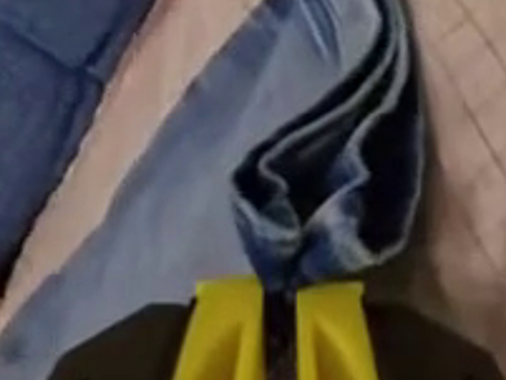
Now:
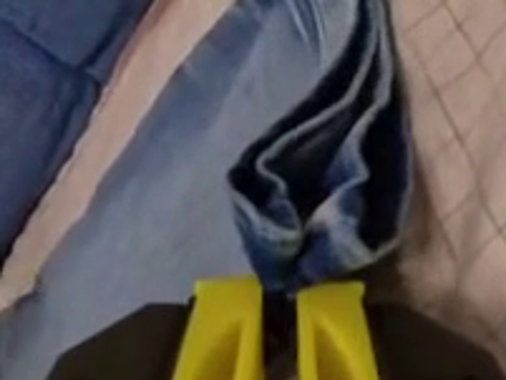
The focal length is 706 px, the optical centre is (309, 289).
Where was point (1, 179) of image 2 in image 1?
[6, 183]
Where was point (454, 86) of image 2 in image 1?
[488, 107]
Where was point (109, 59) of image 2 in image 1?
[110, 58]
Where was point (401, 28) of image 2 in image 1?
[426, 42]
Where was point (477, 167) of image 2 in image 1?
out of view
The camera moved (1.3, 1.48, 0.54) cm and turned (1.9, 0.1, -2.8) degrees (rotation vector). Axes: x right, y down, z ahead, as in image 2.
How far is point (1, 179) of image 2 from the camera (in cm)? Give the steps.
Match in image 1: (6, 183)
Lens distortion: too large to triangulate
Estimated depth ≈ 83.7 cm
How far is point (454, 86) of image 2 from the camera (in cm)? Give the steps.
Match in image 1: (488, 107)
Lens distortion: too large to triangulate
Estimated depth ≈ 20.4 cm
